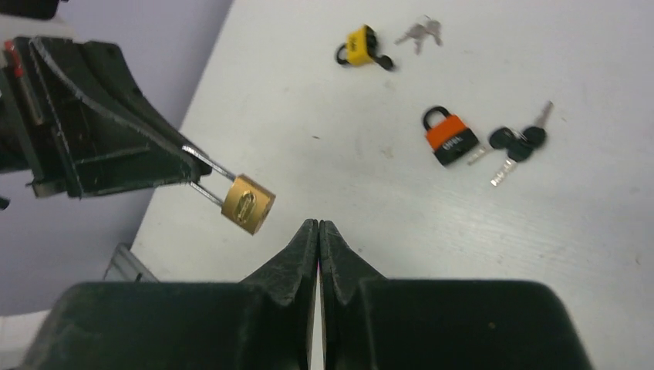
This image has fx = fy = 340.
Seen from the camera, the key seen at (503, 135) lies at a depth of 34.8 centimetres.
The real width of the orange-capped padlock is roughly 4.1 centimetres.
